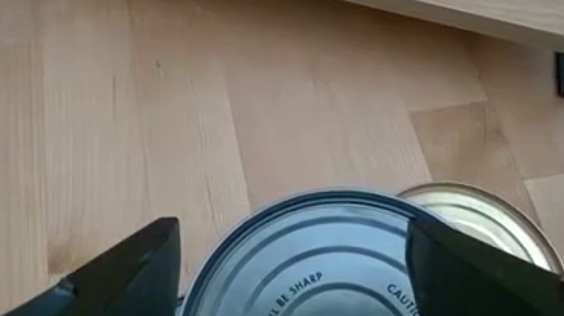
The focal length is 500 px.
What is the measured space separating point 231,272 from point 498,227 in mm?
123

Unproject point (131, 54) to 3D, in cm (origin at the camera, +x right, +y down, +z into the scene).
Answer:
(-8.2, -5.7, 26.7)

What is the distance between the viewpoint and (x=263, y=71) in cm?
27.3

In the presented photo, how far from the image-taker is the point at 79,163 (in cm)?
23.8

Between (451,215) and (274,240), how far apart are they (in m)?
0.10

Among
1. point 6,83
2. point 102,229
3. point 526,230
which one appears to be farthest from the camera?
point 6,83

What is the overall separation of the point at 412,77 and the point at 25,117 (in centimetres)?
20.8

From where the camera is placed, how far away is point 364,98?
0.27 m

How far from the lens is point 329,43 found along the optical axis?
0.938 ft

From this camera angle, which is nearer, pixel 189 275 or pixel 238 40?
pixel 189 275

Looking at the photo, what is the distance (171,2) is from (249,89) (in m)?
0.07

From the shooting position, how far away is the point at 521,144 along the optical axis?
27.5 centimetres

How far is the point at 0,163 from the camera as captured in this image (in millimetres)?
233

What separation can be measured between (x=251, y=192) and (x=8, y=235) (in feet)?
0.38

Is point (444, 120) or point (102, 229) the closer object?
point (102, 229)

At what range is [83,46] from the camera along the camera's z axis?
0.27m

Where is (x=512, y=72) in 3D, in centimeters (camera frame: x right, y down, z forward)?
(13.0, -4.9, 29.3)

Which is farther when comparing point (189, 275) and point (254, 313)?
point (189, 275)

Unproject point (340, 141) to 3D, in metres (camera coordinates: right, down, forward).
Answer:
(0.030, -0.008, 0.262)

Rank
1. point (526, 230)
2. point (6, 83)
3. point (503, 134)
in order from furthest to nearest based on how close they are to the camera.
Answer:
point (503, 134), point (6, 83), point (526, 230)

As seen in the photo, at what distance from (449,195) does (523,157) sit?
0.282 feet

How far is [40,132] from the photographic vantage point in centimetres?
24.2

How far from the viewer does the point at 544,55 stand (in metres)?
0.30
